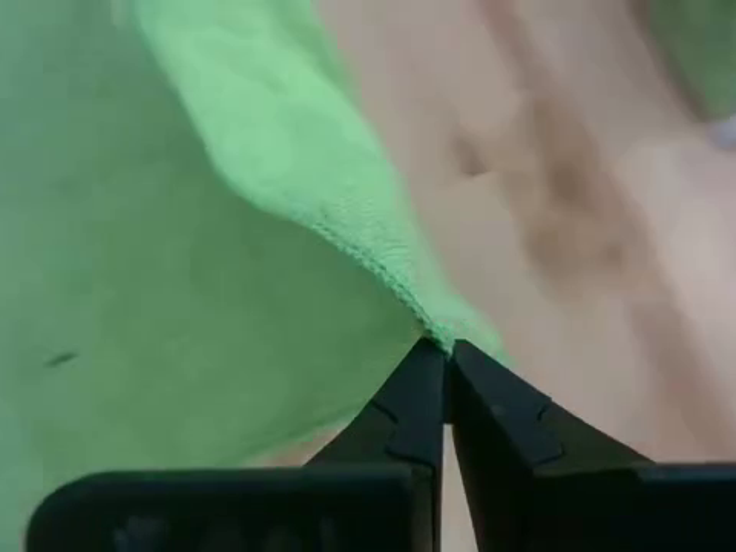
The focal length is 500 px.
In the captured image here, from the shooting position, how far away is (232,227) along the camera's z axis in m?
0.243

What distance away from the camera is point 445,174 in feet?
0.786

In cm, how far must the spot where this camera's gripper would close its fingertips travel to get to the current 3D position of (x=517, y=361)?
13.3

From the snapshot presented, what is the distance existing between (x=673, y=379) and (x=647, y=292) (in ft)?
0.140

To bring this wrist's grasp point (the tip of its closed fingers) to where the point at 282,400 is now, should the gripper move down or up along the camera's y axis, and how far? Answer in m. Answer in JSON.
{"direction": "down", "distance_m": 0.039}

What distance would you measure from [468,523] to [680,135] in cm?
21.3

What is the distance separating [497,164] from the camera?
0.783 feet

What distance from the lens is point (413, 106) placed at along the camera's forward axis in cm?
24.4

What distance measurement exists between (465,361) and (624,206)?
18.5 centimetres

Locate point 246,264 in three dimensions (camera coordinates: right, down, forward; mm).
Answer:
(-57, -5, 240)

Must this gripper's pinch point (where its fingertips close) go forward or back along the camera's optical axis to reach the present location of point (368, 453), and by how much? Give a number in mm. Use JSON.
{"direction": "back", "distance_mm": 48}

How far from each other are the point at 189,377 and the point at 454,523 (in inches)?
5.44

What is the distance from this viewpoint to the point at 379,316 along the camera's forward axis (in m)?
0.234

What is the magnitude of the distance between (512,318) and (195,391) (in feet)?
0.495

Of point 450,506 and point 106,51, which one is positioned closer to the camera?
point 450,506

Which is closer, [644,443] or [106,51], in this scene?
[644,443]

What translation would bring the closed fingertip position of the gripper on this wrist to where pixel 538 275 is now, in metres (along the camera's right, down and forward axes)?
(0.062, -0.019, 0.124)

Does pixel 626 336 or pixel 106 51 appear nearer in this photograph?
pixel 626 336

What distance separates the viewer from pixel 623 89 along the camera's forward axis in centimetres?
23.9

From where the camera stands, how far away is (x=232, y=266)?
24.1 centimetres

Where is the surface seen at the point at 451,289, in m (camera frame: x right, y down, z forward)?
(0.040, 0.006, 0.234)

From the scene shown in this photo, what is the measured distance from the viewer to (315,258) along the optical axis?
0.785 ft

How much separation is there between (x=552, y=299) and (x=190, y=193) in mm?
179

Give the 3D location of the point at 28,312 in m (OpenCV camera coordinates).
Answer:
(-0.157, 0.017, 0.244)

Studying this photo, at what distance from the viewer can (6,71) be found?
0.256 meters
